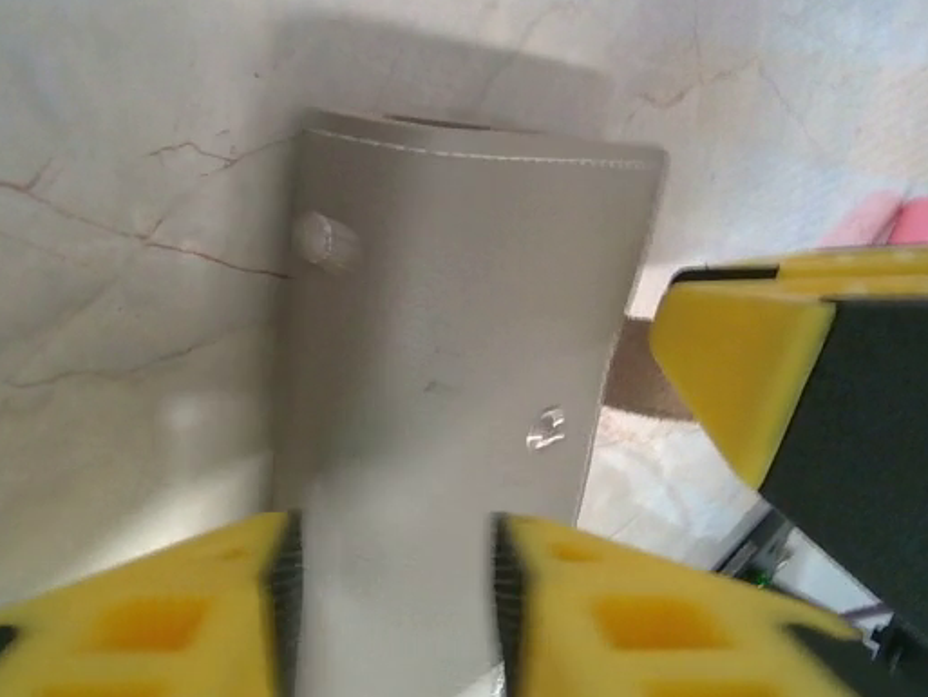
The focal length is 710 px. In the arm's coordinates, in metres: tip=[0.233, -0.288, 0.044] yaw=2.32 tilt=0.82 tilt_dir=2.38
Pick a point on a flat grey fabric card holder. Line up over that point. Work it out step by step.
Flat grey fabric card holder: pixel (458, 317)
Going straight down, the gripper lands at: (344, 514)
Error right in the picture ≈ 0.016 m
Error up in the picture ≈ 0.027 m
Picture right, in the arm's axes = (cos(yaw), sin(yaw)) = (cos(2.32), sin(2.32)) = (-0.681, 0.732)
Picture up, in the arm's axes = (-sin(yaw), cos(yaw)) = (-0.732, -0.681)
Move = error right · picture right + error up · picture up = 0.016 · (-0.681, 0.732) + 0.027 · (-0.732, -0.681) = (-0.031, -0.007) m
Goal = tip + move = (0.233, -0.288) + (-0.031, -0.007) = (0.202, -0.295) m
Length of the move = √((-0.031)² + (-0.007)²) = 0.032 m
Lined up before moving (within 0.02 m)? 0.032 ≥ 0.02, so no
